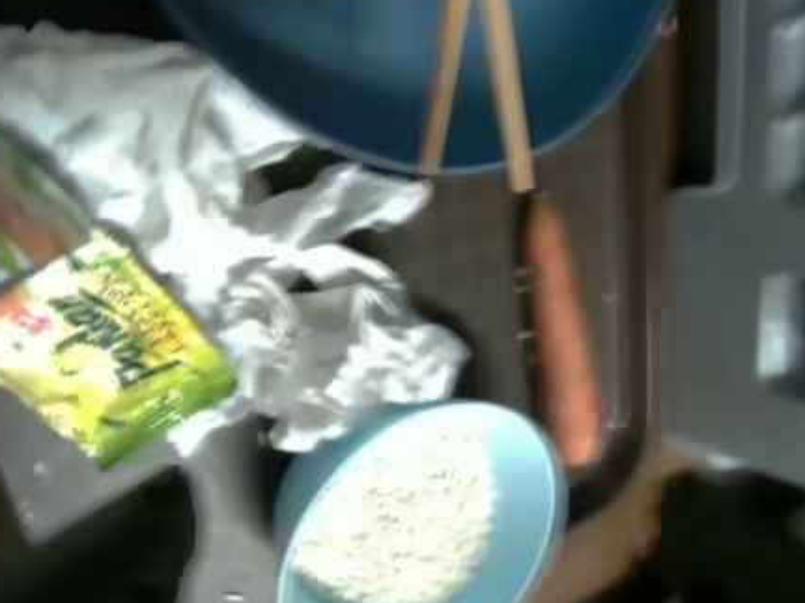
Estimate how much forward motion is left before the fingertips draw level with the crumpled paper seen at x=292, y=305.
0.109 m ahead.
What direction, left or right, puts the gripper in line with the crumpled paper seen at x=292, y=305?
It's left for the crumpled paper seen at x=292, y=305.
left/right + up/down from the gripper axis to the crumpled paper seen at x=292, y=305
It's 0.044 m to the left and 0.023 m down in the gripper's frame.
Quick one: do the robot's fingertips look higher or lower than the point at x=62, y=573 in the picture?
In the picture, the robot's fingertips appear higher than the point at x=62, y=573.
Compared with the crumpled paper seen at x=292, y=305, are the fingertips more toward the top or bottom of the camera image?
The fingertips are nearer the bottom of the camera image than the crumpled paper seen at x=292, y=305.
